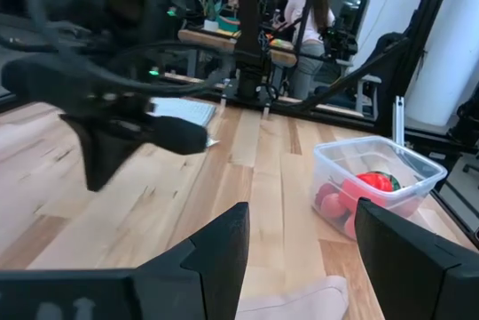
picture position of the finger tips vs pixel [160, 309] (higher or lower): higher
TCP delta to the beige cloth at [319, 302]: right by 3.2 cm / down by 15.7 cm / forward by 10.9 cm
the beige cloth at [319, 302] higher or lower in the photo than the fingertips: lower
